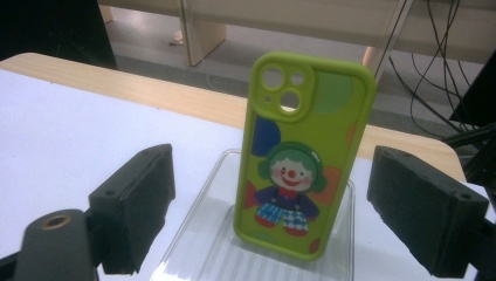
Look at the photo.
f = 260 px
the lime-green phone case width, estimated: 7.6 centimeters
